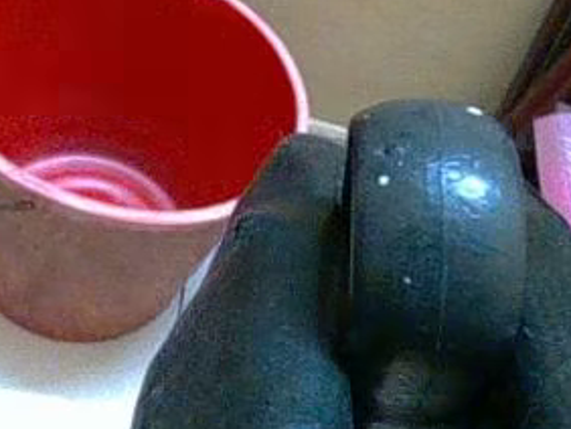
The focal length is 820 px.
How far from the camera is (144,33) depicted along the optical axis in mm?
790

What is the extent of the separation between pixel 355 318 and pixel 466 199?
0.013 meters

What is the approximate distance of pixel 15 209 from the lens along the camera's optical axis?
2.042 ft

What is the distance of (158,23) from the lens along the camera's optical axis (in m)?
0.776

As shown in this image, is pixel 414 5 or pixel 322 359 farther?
pixel 414 5

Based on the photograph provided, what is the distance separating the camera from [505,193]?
0.066 m

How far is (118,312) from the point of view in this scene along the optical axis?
2.614ft

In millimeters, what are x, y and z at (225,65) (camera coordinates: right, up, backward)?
(-56, 141, -771)

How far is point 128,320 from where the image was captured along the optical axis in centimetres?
82.6

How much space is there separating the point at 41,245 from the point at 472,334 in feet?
2.096

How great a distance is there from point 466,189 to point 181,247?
0.629m

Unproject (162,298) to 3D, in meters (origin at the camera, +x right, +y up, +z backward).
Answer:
(-0.117, -0.079, -0.813)

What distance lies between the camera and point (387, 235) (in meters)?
0.062

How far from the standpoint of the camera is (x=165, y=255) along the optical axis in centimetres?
68.8

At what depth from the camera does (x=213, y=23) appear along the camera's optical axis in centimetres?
75.5

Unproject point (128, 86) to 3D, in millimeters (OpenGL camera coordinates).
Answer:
(-159, 132, -838)

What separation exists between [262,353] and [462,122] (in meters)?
0.027
